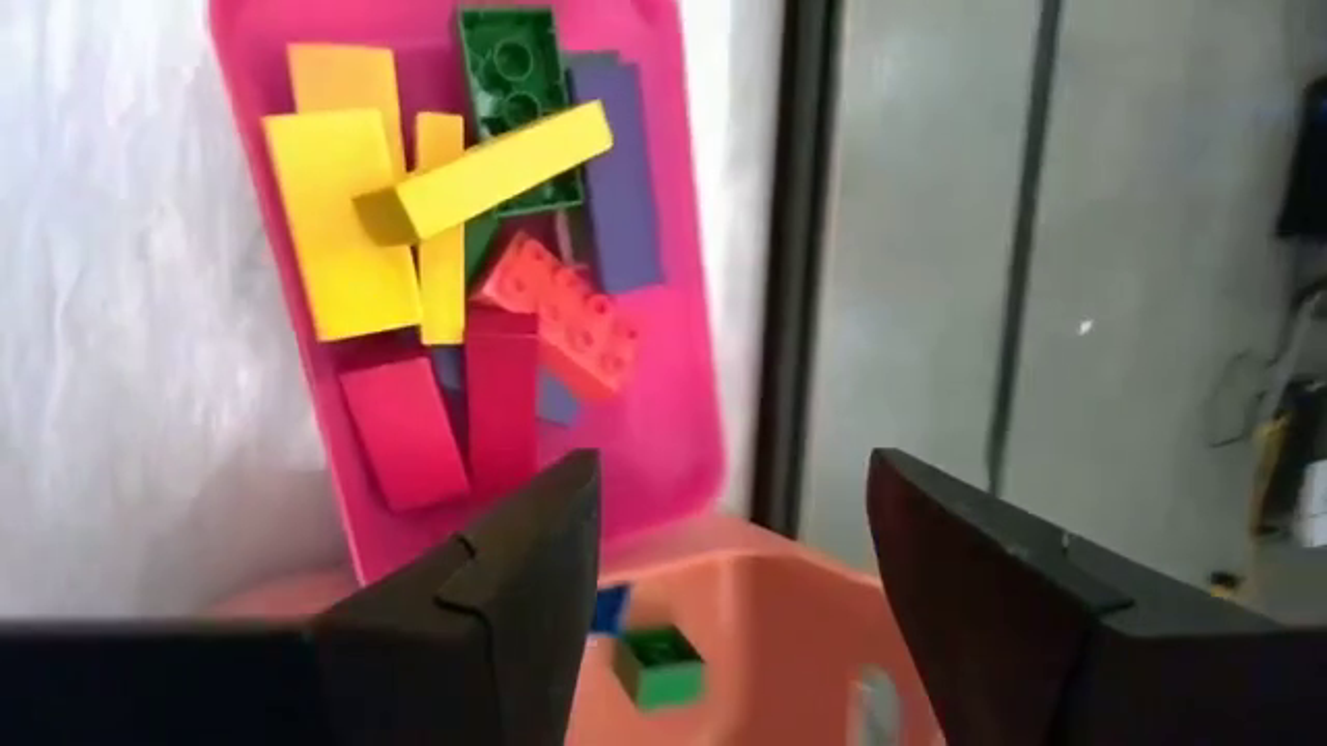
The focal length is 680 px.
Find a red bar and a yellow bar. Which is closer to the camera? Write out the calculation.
Red bar: pixel (394, 400), depth ≈ 23.3 cm
Yellow bar: pixel (324, 146), depth ≈ 18.0 cm
Comparison: 18.0 < 23.3
Answer: yellow bar
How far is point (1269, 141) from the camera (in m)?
1.79
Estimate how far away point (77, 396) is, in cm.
21.9
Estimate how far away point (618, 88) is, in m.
0.23
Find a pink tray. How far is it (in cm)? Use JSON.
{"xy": [652, 432], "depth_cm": 27.9}
